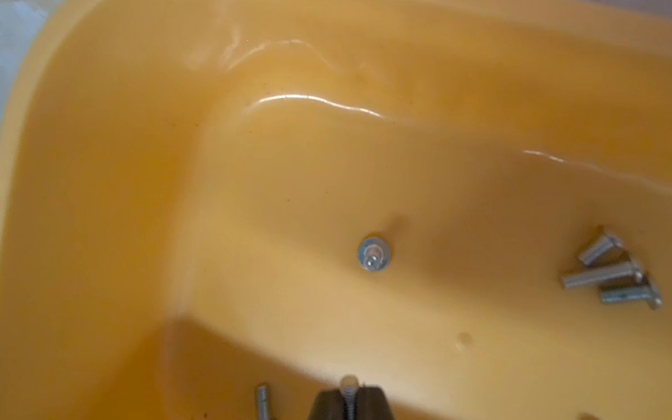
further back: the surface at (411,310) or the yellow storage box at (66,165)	surface at (411,310)
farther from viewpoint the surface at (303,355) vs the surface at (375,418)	surface at (303,355)
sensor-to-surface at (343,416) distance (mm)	83
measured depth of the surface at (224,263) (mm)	147
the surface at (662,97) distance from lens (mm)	77
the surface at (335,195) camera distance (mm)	137
